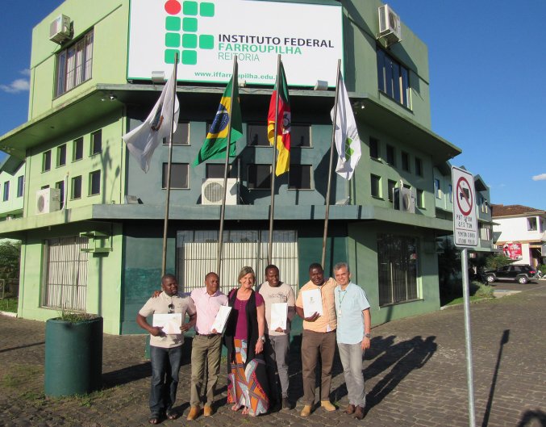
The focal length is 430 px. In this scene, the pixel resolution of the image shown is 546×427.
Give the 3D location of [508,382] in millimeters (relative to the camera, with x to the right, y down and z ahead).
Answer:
(3777, 2703, 6945)

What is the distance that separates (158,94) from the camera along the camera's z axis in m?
11.8

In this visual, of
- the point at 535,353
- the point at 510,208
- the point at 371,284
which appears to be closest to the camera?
the point at 535,353

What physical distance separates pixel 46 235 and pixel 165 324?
1166 cm

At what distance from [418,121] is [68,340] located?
15125 millimetres

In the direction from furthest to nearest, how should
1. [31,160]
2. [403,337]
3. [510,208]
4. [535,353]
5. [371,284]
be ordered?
[510,208], [31,160], [371,284], [403,337], [535,353]

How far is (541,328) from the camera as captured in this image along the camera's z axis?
12.2 metres

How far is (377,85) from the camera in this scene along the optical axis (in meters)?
14.8

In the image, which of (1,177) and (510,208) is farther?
(510,208)

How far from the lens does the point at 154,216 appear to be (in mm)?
11164

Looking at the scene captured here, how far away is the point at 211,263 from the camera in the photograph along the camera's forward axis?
1208 cm

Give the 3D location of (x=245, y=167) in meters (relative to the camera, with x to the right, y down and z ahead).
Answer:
(-0.79, -1.33, 12.52)

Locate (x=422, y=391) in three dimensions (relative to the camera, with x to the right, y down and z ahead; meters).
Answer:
(2.25, 2.69, 6.54)

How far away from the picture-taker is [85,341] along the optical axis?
20.7 feet

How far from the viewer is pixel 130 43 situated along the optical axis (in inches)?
479

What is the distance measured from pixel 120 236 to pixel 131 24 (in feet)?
19.7

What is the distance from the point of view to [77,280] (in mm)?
13680

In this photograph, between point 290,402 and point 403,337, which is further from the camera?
point 403,337

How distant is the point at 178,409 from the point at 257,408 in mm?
1119

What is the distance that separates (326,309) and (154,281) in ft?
23.7

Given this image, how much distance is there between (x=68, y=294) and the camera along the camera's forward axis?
14039mm

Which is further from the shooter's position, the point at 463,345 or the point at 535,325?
the point at 535,325

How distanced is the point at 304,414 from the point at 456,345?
19.0 feet
